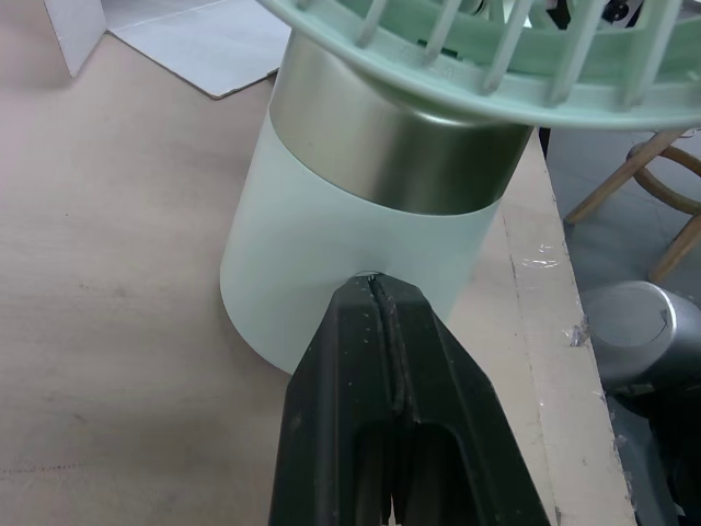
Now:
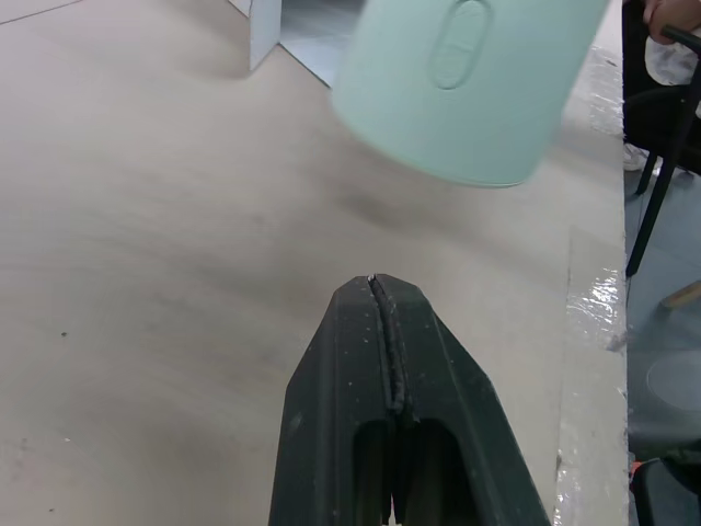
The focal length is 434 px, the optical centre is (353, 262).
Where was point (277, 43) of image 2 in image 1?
[105, 31]
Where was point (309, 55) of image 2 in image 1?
[152, 41]
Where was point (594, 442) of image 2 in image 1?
[586, 467]
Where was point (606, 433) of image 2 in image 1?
[595, 450]
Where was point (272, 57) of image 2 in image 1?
[100, 50]
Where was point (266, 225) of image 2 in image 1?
[134, 299]
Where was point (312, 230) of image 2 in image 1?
[199, 290]
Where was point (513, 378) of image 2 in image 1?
hidden
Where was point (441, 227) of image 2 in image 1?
hidden
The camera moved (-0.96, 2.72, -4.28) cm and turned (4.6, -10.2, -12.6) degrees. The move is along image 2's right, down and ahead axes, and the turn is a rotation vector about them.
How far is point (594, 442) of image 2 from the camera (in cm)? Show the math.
Match in image 1: (586, 467)
Lens distortion: small
Corrected for the turn = (586, 467) rotated by (-4.6, 10.2, 12.6) degrees = (646, 603)
Disparity in y = 603 − 442 = 161 px
Pixels from centre = 603 − 262 = 341 px
Depth = (focal length × move down − pixels from centre × move ahead) ÷ disparity = (434 × 2.72 − 341 × (-4.28)) ÷ 161 = (1180.48 − (-1459.48)) ÷ 161 = 2639.96 ÷ 161 = 16.4 cm
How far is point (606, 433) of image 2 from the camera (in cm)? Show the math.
Match in image 1: (595, 450)
Lens distortion: small
Corrected for the turn = (595, 450) rotated by (-4.6, 10.2, 12.6) degrees = (661, 586)
Disparity in y = 586 − 433 = 153 px
Pixels from centre = 586 − 262 = 324 px
Depth = (focal length × move down − pixels from centre × move ahead) ÷ disparity = (434 × 2.72 − 324 × (-4.28)) ÷ 153 = (1180.48 − (-1386.72)) ÷ 153 = 2567.2 ÷ 153 = 16.8 cm
